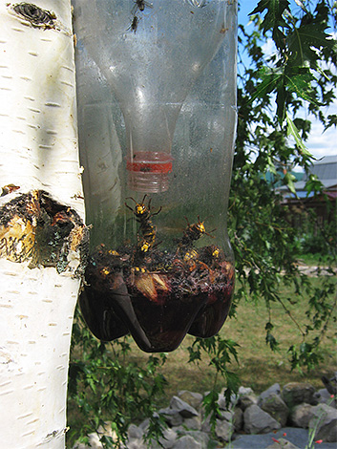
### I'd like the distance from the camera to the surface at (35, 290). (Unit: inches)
around 72.9 inches

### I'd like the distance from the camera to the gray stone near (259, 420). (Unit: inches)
around 149.6 inches

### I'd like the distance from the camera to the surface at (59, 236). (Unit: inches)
around 74.2 inches

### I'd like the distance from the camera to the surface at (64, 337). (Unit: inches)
around 74.4 inches

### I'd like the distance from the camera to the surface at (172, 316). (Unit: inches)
around 80.9 inches

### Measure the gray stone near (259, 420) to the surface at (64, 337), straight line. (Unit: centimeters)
around 218.1 centimeters

